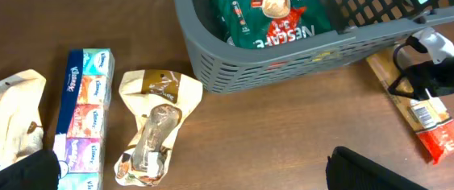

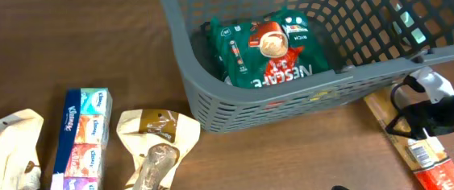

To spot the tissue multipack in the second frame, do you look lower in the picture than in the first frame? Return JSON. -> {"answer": "yes"}
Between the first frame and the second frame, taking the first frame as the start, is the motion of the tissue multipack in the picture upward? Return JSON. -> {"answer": "no"}
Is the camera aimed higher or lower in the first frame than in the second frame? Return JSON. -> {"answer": "lower"}
